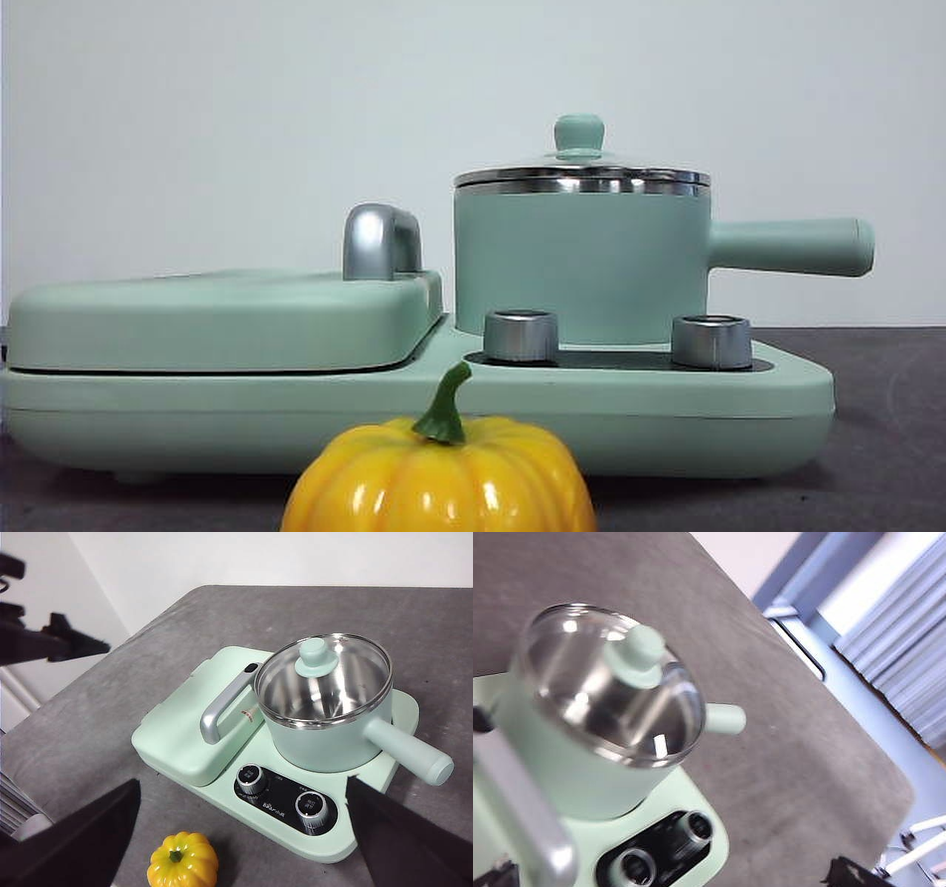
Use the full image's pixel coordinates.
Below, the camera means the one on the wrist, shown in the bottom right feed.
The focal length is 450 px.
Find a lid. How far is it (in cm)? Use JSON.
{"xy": [608, 686], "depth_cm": 34.9}
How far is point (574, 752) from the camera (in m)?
0.317
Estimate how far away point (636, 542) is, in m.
0.853
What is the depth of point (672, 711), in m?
0.380
